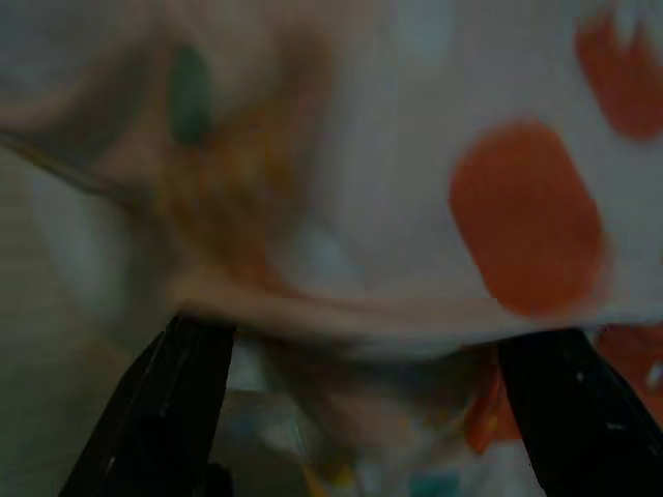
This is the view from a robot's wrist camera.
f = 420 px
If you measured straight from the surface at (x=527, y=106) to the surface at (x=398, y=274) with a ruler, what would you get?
4.5 centimetres.

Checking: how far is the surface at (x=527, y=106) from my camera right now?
8.6 centimetres.

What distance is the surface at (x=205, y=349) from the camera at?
8.3 centimetres.

